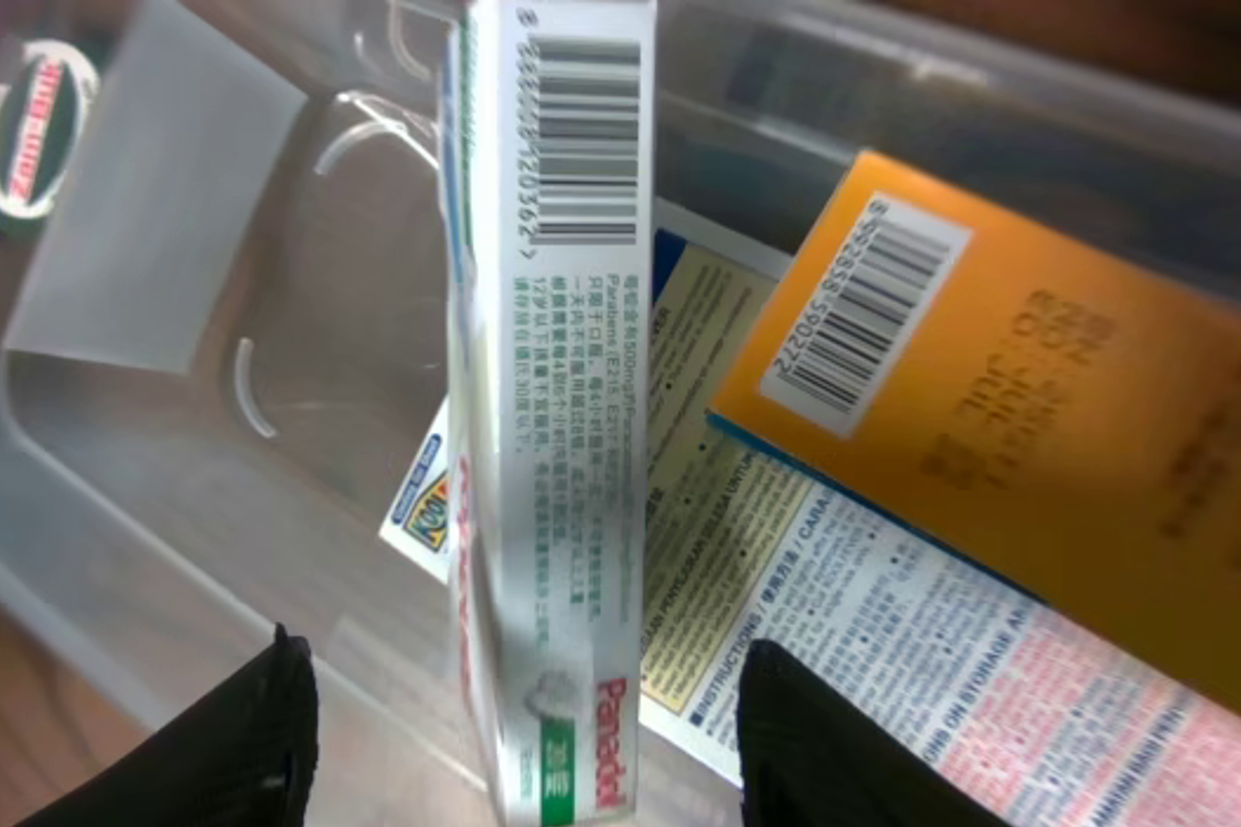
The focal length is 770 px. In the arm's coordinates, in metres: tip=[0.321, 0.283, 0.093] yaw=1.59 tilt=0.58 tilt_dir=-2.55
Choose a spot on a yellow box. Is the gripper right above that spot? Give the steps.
Yellow box: pixel (997, 378)
Going straight down, the gripper lands at: (562, 671)
Gap right in the image ≈ 0.056 m
Gap up in the image ≈ 0.040 m
Image right, in the arm's axes = (cos(yaw), sin(yaw)) = (cos(1.59), sin(1.59)) = (-0.019, 1.000)
Image up, in the arm's axes = (-sin(yaw), cos(yaw)) = (-1.000, -0.019)
Move = gap right × image right + gap up × image up = 0.056 × (-0.019, 1.000) + 0.040 × (-1.000, -0.019) = (-0.041, 0.055) m
Target = tip + move = (0.321, 0.283) + (-0.041, 0.055) = (0.280, 0.338) m
Length of the move = √((-0.041)² + 0.055²) = 0.069 m
Lined up (within 0.02 m)? 0.069 ≥ 0.02, so no
